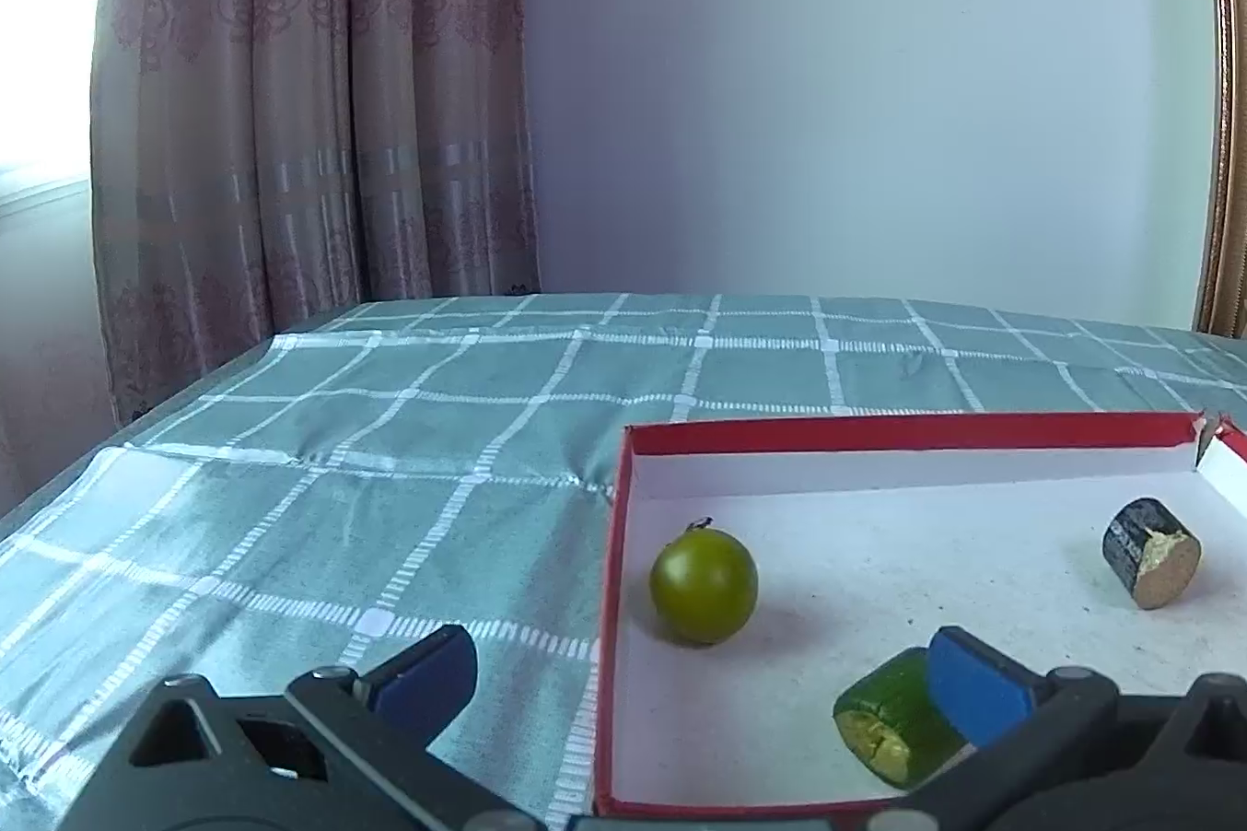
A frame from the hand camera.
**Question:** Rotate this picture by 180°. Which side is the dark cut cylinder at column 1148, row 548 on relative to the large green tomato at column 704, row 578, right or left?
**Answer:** Left.

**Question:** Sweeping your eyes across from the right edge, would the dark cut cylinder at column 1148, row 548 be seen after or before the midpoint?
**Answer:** Before.

